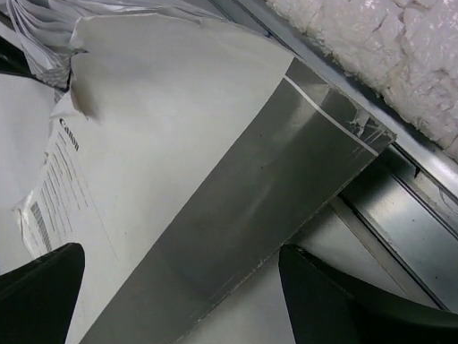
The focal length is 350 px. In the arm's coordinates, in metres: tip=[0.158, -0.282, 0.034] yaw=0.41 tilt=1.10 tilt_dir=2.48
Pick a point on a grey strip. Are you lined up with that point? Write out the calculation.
Grey strip: at (291, 162)
Going straight down, the gripper lands at: (208, 249)
Gap right in the picture: about 0.044 m
Gap up in the picture: about 0.034 m
Picture right, in the arm's axes = (cos(yaw), sin(yaw)) = (cos(0.41), sin(0.41)) = (0.917, 0.399)
Picture up, in the arm's axes = (-sin(yaw), cos(yaw)) = (-0.399, 0.917)
Move = gap right * picture right + gap up * picture up = 0.044 * (0.917, 0.399) + 0.034 * (-0.399, 0.917) = (0.027, 0.049) m
Goal = tip + move = (0.158, -0.282) + (0.027, 0.049) = (0.185, -0.233) m
Distance to move = sqrt(0.027^2 + 0.049^2) = 0.056 m
Lined up (within 0.02 m)? 0.056 >= 0.02, so no
